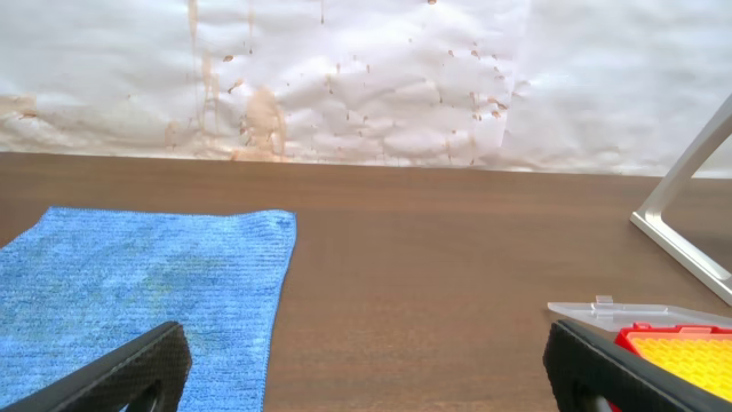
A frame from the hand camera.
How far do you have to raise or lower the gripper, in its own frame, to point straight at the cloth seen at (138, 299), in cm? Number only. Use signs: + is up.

-14.6

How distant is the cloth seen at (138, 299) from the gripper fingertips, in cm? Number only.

30.6

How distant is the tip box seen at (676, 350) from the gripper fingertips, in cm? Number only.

26.6

